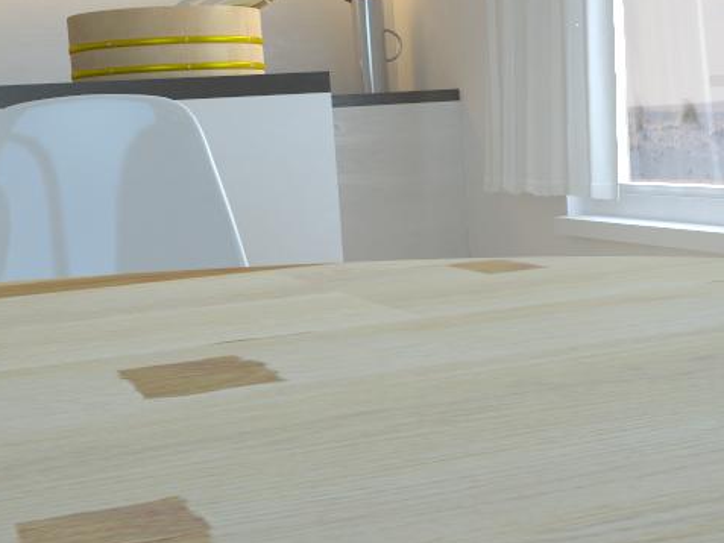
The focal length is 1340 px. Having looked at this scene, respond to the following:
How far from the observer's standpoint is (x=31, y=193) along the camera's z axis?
65.6 inches

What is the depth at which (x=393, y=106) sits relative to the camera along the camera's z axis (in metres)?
4.51

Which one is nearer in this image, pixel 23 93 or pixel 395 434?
pixel 395 434

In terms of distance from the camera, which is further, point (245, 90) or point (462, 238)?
point (462, 238)

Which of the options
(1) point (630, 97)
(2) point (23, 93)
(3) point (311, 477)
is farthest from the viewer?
(1) point (630, 97)

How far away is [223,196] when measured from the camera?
1.63 metres

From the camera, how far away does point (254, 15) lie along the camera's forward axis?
2.68 meters

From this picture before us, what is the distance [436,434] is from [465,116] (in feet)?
13.5

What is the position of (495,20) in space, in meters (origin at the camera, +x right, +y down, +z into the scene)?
(0.41, -0.77, 4.10)

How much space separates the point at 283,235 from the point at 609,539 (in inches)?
87.1

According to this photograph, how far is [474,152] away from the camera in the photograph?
4.51 meters

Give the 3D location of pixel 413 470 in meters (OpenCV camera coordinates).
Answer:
(0.02, 0.07, 0.45)

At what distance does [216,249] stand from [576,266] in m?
0.70

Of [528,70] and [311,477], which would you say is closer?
[311,477]

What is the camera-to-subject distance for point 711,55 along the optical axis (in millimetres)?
3285

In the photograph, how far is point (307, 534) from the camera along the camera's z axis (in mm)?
392

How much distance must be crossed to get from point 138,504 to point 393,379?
0.65ft

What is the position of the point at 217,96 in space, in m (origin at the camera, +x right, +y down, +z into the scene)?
(-0.26, -0.32, 2.50)

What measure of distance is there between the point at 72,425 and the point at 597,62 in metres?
3.09

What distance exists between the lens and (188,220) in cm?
164

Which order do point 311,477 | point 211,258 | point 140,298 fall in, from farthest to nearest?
point 211,258 → point 140,298 → point 311,477

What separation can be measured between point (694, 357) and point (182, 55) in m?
2.05

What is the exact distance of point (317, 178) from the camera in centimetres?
257
